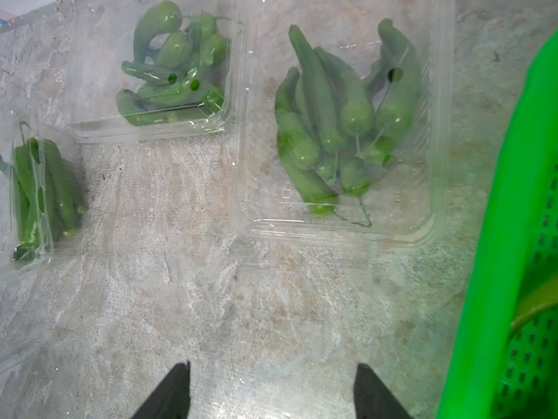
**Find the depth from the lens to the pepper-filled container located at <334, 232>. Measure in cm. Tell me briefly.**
Roughly 23.0 centimeters from the viewpoint.

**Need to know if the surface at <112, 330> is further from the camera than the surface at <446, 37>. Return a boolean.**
true

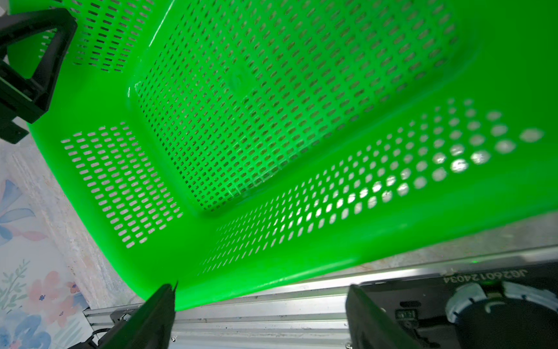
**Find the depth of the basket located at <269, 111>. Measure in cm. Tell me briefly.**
Roughly 20.8 centimeters from the viewpoint.

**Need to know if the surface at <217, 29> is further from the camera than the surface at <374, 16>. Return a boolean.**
true

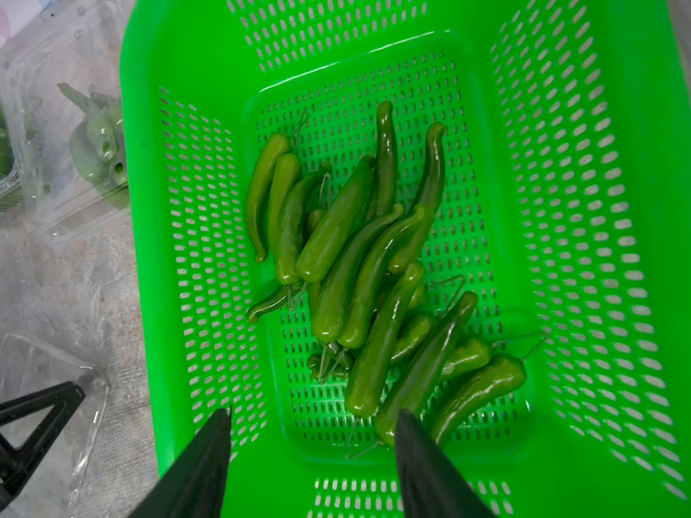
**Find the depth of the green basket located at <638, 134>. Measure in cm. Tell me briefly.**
Roughly 13.5 centimeters from the viewpoint.

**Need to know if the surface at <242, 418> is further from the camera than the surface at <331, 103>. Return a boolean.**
false

